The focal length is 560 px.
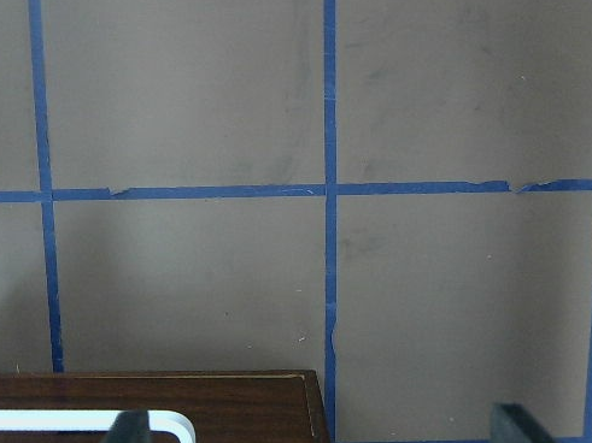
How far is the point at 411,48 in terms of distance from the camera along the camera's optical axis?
469 mm

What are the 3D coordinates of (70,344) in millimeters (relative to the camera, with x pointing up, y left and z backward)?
(-111, 202, -496)

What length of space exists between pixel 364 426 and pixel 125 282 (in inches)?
10.00

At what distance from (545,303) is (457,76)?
218 millimetres

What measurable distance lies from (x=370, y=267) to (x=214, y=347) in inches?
6.20

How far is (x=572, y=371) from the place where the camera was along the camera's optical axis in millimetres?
517

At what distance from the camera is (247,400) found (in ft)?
1.462

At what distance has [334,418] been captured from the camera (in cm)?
51.5

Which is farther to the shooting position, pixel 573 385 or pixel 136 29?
pixel 573 385

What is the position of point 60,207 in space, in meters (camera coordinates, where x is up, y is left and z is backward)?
(0.012, 0.204, -0.477)

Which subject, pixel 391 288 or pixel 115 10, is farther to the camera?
pixel 391 288

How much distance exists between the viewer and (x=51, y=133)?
46.7 cm

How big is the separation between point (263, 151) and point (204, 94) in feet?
0.226

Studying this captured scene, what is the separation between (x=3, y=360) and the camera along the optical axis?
1.630 ft

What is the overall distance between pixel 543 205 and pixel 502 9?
0.172 meters

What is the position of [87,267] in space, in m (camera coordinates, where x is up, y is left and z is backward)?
(-0.041, 0.184, -0.486)

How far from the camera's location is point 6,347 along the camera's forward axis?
0.495 metres

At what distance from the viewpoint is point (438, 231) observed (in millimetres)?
493

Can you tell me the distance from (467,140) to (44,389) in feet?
1.362

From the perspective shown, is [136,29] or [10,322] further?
[10,322]

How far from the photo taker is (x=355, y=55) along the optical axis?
46.8 centimetres
